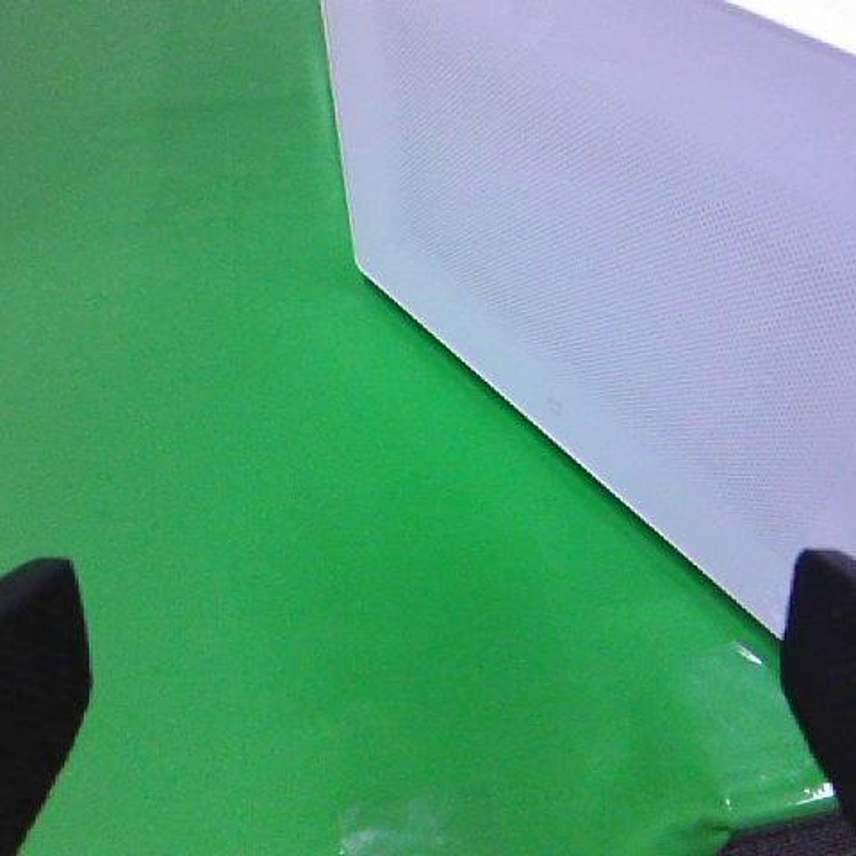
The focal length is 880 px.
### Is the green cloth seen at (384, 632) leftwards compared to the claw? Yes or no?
Yes

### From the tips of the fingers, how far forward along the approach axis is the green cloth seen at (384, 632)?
228 millimeters

